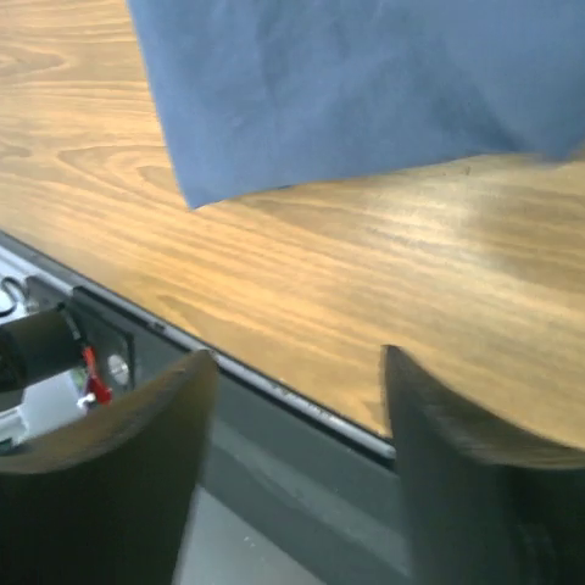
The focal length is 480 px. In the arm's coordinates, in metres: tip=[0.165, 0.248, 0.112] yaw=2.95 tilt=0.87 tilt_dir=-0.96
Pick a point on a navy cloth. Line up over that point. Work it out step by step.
Navy cloth: at (278, 92)
Where the gripper would land: (435, 288)
Gap right in the picture ~ -0.077 m
Gap up in the picture ~ 0.085 m
Picture right, in the arm's axes = (cos(yaw), sin(yaw)) = (cos(2.95), sin(2.95)) = (-0.982, 0.190)
Picture up, in the arm's axes = (-sin(yaw), cos(yaw)) = (-0.190, -0.982)
Move = gap right * picture right + gap up * picture up = -0.077 * (-0.982, 0.190) + 0.085 * (-0.190, -0.982) = (0.059, -0.098) m
Target = tip + move = (0.165, 0.248) + (0.059, -0.098) = (0.224, 0.150) m
Length of the move = sqrt(0.059**2 + (-0.098)**2) = 0.114 m
Lined up to begin with (within 0.02 m)? 0.114 >= 0.02, so no
